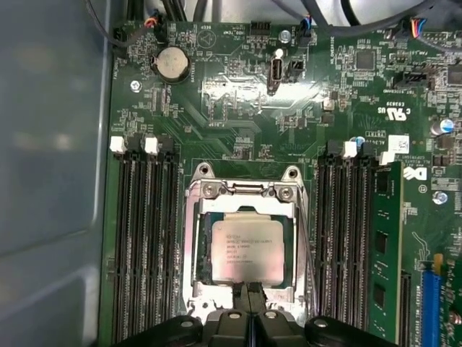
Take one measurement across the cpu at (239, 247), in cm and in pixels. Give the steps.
True size: about 4.3 cm
Opposite edges: (211, 246), (283, 249)
Apparent size = sqrt((283 - 211)^2 + (249 - 246)^2) = 72 px
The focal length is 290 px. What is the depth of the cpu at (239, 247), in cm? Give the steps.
Depth = focal length * true size / apparent size = 290 * 4.3 / 72 = 17.3 cm
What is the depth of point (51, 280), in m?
0.136
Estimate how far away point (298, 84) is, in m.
0.182
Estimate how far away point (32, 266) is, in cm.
12.2
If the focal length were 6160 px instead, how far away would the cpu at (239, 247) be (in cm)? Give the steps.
Depth = focal length * true size / apparent size = 6160 * 4.3 / 72 = 367.9 cm
